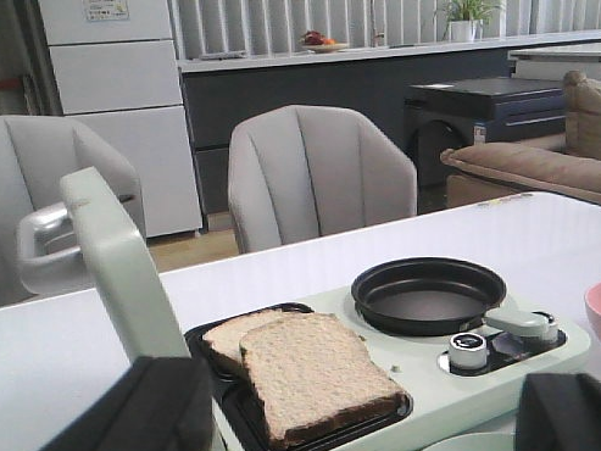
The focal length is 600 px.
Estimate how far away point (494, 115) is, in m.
2.285
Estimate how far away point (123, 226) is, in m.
0.345
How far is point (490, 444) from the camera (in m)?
0.493
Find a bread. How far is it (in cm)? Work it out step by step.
Pixel: (317, 380)
Endpoints: (255, 393), (369, 354)
Size in pixels = √((369 - 255)² + (393 - 354)²) = 120 px
Physical size ≈ 10.0 cm
Distance from the camera = focal length × physical size / size in pixels = 600 × 10.0 / 120 = 50.0 cm
